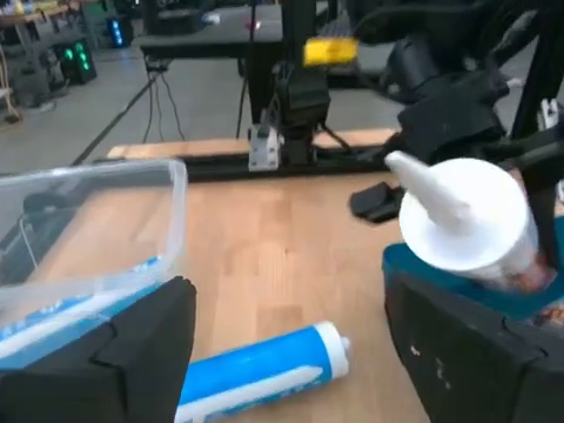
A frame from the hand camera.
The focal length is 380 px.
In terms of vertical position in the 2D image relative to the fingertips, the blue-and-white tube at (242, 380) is further down.
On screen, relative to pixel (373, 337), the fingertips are higher.
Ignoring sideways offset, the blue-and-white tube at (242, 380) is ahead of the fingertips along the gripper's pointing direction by 0.140m.
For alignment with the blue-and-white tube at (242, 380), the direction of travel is left.
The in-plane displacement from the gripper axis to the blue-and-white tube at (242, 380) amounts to 0.018m to the left and 0.169m down.
